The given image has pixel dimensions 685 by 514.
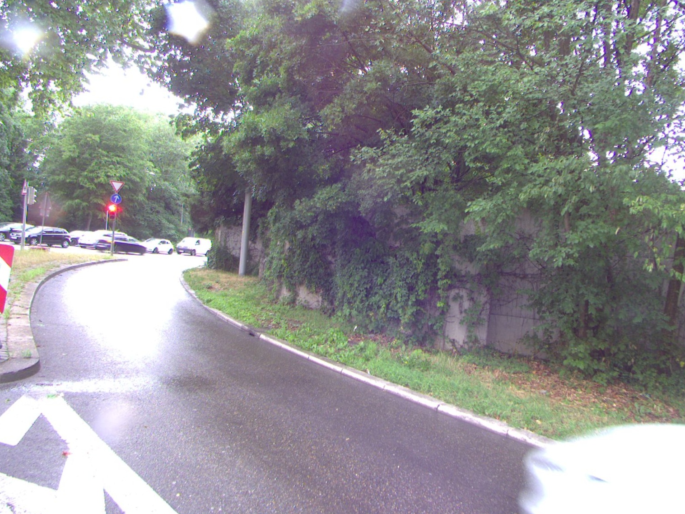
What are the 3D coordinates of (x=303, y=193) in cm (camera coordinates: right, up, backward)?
(-91, 146, -1070)

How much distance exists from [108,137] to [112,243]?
88.6ft

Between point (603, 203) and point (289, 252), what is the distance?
991 centimetres

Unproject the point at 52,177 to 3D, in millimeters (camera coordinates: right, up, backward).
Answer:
(-34692, 9132, -55784)

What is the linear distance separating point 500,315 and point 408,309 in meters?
2.51

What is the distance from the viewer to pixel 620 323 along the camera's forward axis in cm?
723

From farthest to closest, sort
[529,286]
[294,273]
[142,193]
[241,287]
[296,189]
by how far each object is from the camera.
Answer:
[142,193] → [241,287] → [294,273] → [296,189] → [529,286]

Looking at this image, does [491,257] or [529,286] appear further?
[529,286]

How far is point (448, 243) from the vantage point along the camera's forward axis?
768cm

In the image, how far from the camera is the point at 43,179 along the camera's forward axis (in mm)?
56809

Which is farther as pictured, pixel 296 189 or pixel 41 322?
pixel 296 189

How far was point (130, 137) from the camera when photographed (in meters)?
61.4

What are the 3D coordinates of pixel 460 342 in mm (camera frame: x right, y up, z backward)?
(2503, -1735, -9284)

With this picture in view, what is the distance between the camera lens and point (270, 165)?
10390mm

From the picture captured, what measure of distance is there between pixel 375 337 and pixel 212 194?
18.5 m

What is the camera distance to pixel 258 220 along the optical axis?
2532cm

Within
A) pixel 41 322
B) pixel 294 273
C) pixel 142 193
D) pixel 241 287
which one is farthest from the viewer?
pixel 142 193

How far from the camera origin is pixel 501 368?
25.3 feet

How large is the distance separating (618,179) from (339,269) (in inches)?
272

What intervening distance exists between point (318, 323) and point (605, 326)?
19.8ft

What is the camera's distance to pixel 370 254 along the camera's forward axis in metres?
9.96

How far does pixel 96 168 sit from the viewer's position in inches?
2151

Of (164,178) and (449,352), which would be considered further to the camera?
(164,178)
